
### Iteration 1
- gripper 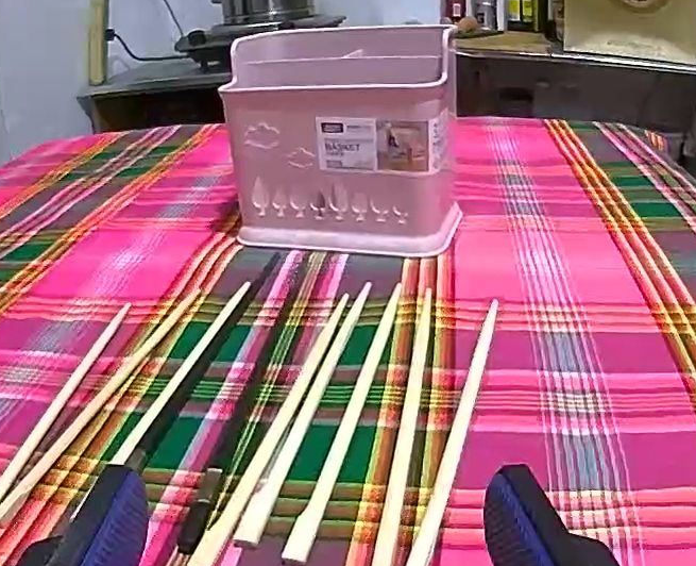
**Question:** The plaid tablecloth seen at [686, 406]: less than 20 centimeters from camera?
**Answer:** Nope

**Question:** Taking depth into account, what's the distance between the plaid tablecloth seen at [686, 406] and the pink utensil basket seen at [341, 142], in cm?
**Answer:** About 25.0 centimeters

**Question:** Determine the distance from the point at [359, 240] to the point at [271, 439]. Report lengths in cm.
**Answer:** About 18.8 centimeters


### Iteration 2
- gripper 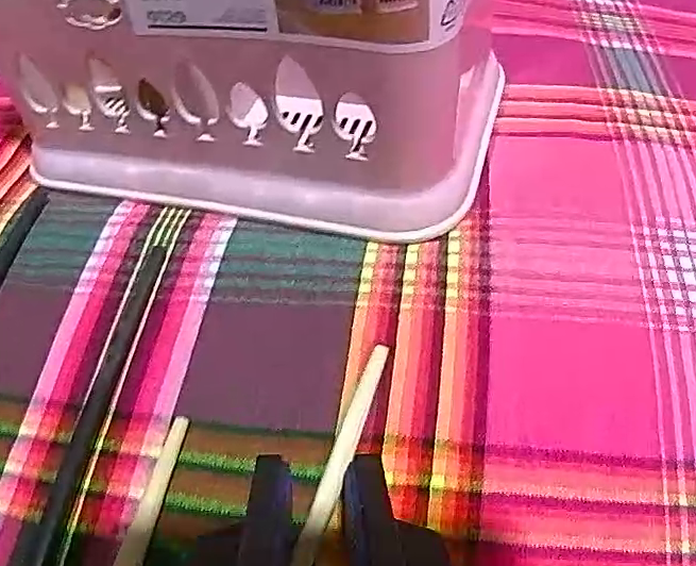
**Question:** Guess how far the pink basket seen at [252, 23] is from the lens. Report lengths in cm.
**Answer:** About 13.3 centimeters

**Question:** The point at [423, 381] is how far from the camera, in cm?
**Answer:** About 13.9 centimeters

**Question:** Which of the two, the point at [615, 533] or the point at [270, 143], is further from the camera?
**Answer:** The point at [270, 143]


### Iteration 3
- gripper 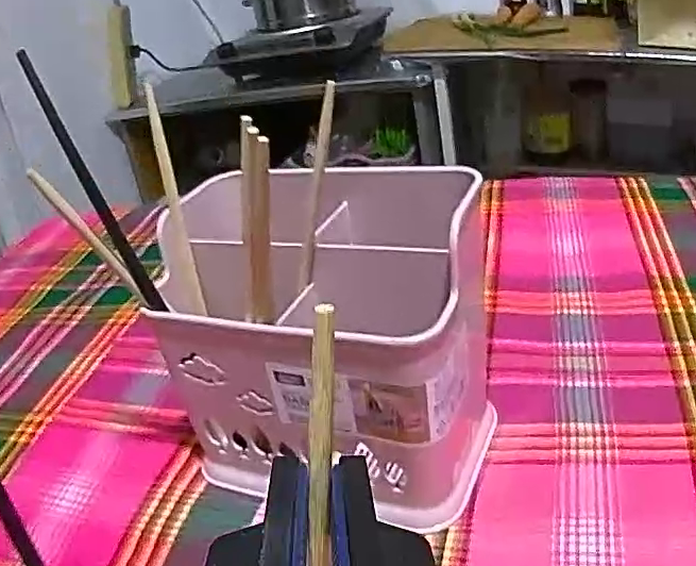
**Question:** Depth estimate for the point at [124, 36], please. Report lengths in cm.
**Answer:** About 133.0 centimeters

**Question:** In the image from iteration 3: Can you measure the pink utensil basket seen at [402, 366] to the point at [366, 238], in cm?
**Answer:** About 10.0 centimeters

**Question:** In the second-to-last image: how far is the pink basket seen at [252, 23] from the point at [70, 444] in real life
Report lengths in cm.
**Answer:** About 10.2 centimeters

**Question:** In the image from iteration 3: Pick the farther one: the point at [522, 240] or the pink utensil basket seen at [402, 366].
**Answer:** The point at [522, 240]

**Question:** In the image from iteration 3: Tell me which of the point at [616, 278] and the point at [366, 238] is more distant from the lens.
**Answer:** The point at [616, 278]

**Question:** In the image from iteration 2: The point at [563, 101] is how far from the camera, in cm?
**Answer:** About 19.9 centimeters

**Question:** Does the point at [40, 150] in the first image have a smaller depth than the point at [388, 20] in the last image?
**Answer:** Yep

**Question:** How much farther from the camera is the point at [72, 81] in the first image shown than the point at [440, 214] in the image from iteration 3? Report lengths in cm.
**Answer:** 111.1 centimeters

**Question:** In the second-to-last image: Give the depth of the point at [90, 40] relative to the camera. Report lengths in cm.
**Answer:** About 14.9 centimeters

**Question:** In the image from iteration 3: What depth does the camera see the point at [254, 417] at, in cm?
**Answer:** About 29.7 centimeters

